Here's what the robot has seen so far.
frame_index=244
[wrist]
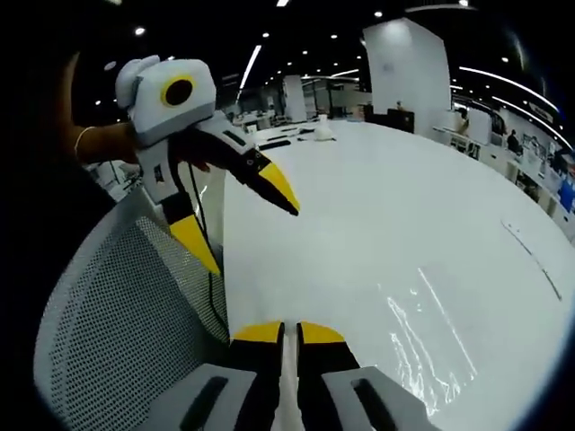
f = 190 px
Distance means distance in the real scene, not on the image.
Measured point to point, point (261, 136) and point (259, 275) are 107.6 centimetres apart.
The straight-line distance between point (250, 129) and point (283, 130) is 23.9 centimetres.
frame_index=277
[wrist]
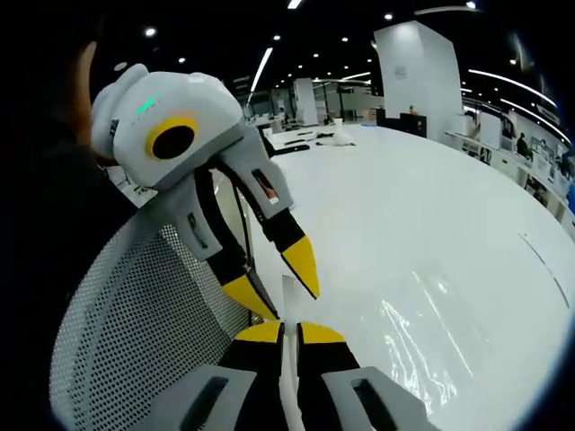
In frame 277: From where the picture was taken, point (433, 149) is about 70.9 centimetres away.
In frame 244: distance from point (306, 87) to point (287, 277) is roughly 652.8 centimetres
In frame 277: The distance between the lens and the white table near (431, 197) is 35.2 centimetres.
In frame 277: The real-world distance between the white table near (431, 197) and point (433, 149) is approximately 64.8 centimetres.
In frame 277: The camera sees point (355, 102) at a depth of 456.2 centimetres.
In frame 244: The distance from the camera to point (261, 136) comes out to 109.2 centimetres.
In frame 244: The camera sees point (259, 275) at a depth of 24.2 centimetres.
